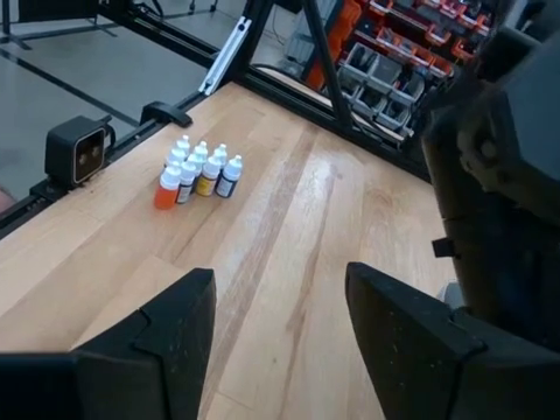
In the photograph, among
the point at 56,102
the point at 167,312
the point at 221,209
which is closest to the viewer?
the point at 167,312

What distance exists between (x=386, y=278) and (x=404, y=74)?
7.441 feet

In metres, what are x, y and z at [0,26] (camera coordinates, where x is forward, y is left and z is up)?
(2.041, 1.621, 1.067)

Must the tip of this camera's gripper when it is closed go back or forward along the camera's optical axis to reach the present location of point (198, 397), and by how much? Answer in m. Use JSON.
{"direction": "back", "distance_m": 0.025}

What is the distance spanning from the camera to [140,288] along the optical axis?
27.6 cm

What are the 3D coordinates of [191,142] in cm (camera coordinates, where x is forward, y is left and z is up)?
(46.5, 11.1, 8.4)

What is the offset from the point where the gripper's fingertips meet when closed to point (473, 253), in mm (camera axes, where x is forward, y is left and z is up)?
(83, -93, -2)

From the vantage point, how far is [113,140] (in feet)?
1.316

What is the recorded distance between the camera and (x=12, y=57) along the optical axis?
1.934 metres

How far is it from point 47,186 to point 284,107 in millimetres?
464

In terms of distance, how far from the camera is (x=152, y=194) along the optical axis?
14.20 inches

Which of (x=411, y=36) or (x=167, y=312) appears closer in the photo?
(x=167, y=312)

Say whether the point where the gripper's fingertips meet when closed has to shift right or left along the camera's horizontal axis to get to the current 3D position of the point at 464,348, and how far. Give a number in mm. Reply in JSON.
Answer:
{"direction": "right", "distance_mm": 29}

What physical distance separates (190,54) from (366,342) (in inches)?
27.49

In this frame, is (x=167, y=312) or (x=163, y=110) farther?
(x=163, y=110)

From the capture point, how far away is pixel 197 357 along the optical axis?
81 millimetres

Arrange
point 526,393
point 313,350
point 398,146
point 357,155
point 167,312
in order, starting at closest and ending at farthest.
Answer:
point 526,393
point 167,312
point 313,350
point 357,155
point 398,146

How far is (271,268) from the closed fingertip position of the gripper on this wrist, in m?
0.250

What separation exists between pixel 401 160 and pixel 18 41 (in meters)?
2.420

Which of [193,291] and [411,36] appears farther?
[411,36]

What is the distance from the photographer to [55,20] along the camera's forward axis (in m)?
2.417

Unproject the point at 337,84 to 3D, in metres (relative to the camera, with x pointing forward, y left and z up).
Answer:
(0.661, -0.097, 0.215)

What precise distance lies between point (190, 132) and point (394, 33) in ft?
6.514

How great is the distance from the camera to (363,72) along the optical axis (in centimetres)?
217.2

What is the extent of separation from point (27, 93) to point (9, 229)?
1.899 m

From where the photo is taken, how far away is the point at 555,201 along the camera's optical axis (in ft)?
0.439

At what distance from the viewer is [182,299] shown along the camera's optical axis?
0.254 feet
